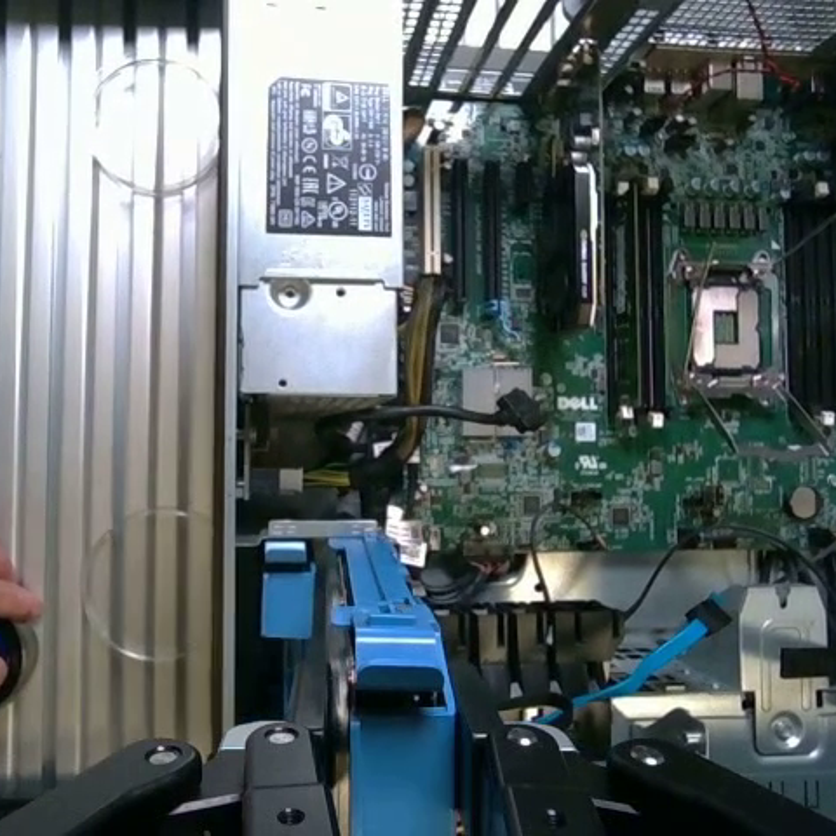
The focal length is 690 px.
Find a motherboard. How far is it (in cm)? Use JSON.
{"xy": [690, 375], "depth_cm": 43.8}
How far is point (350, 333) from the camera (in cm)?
27.5
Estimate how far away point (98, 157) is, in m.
0.44
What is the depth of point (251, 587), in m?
0.29
